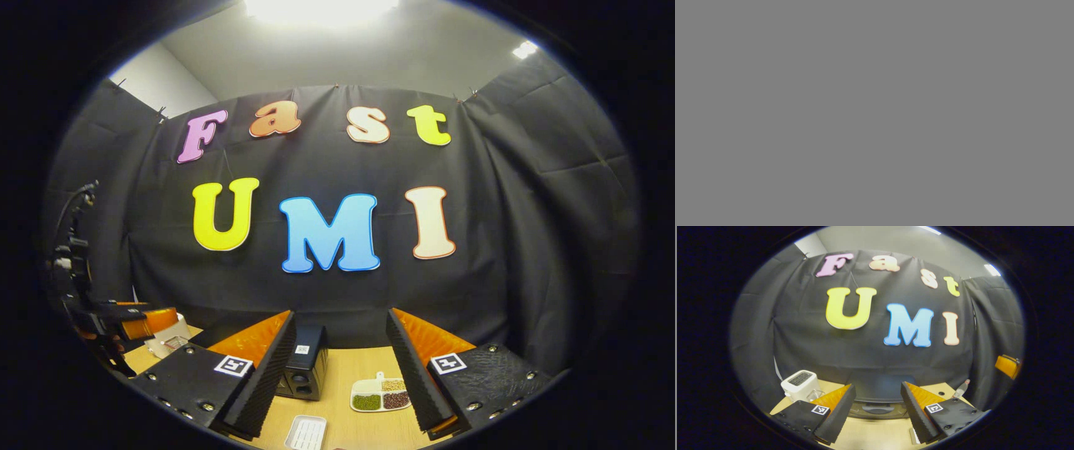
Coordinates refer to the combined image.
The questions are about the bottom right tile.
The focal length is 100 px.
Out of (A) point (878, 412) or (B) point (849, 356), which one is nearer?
(A) point (878, 412)

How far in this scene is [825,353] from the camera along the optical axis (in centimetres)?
48.9

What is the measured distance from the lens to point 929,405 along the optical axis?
0.214 ft

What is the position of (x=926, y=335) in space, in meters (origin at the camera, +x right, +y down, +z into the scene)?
(0.272, -0.027, 0.484)

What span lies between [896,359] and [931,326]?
11.19 inches

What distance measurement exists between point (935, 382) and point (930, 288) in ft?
2.261

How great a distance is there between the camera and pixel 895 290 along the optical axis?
18.35 inches

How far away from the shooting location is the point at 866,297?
456mm

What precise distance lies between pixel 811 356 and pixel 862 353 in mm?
315

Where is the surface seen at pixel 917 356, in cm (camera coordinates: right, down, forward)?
(22.1, 9.8, 49.8)

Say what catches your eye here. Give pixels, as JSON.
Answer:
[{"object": "white toaster", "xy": [801, 385]}, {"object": "small bottle", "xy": [961, 388]}, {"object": "handle", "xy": [878, 408]}, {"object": "black electric oven", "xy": [878, 395]}]

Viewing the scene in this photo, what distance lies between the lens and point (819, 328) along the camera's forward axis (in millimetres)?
464

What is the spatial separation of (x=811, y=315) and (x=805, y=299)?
0.496 ft

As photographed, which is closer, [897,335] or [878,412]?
[878,412]

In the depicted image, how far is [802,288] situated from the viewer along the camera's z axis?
44.0 centimetres

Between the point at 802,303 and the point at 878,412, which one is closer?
the point at 878,412

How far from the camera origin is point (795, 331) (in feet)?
1.540

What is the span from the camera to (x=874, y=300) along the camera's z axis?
470 millimetres
